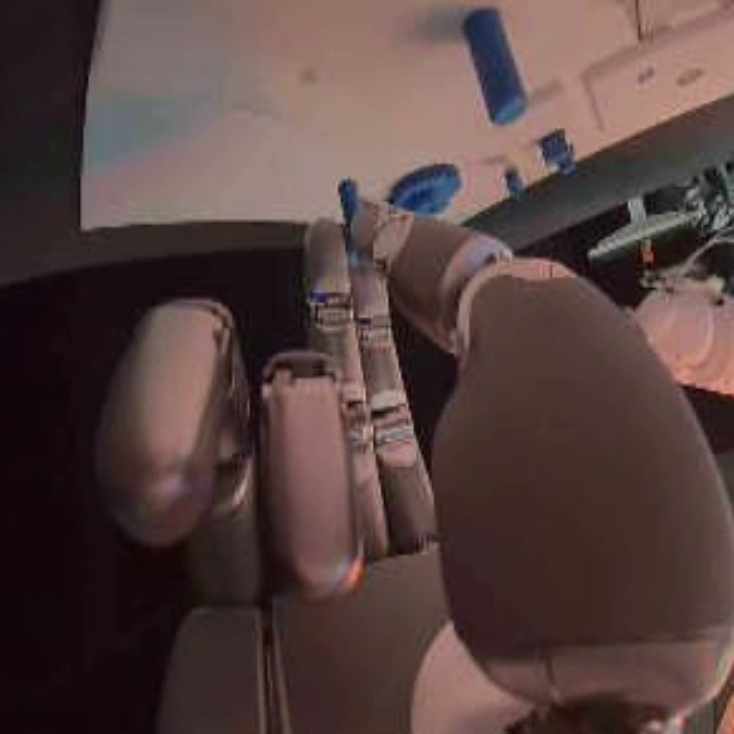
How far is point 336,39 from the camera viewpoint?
0.382 ft

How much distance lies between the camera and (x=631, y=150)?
28.5 cm

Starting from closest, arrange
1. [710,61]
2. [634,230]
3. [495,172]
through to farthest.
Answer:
[710,61]
[495,172]
[634,230]

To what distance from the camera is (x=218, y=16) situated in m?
0.09

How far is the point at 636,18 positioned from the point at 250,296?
0.32 metres

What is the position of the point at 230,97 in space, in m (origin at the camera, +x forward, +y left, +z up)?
(0.129, 0.064, 0.092)

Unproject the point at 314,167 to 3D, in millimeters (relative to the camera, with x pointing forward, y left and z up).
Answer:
(206, 37, 101)

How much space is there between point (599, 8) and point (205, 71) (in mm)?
181

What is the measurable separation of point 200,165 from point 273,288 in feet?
0.53

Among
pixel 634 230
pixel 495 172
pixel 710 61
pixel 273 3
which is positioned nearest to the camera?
pixel 273 3

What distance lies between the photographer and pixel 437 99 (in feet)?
0.55

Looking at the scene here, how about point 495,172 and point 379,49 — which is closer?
point 379,49

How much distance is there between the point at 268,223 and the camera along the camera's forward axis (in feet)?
0.87

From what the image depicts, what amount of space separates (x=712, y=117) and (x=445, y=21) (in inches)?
14.52

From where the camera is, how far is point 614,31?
4.53 inches

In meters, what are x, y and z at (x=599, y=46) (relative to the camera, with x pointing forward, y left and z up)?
(0.128, -0.123, 0.149)

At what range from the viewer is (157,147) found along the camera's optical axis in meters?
0.14

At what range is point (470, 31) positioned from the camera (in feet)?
0.35

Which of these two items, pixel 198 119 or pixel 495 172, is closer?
pixel 198 119

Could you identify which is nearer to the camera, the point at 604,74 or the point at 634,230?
the point at 604,74

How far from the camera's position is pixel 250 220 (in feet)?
0.82

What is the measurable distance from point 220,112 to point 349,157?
3.64 inches

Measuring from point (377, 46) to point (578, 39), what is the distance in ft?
0.36
